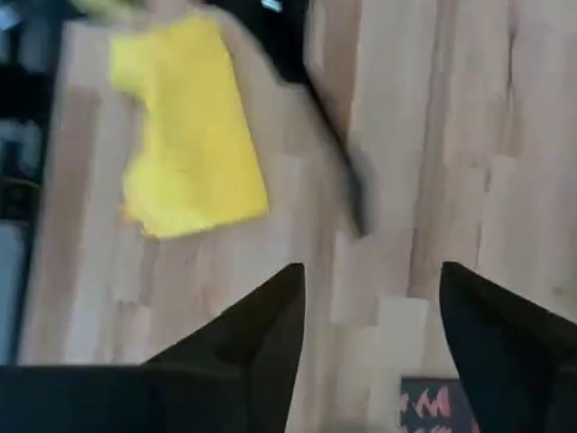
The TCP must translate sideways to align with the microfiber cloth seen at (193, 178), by 14.8 centimeters to the left.
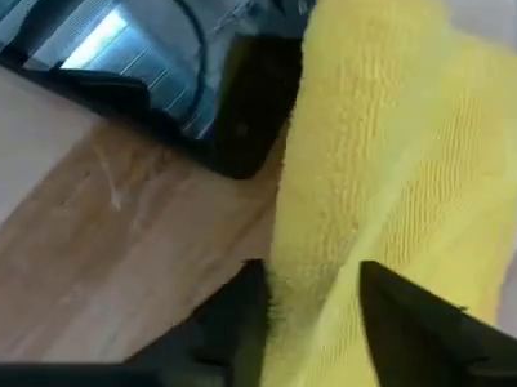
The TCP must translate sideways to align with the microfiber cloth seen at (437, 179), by 4.7 centimeters to the right.
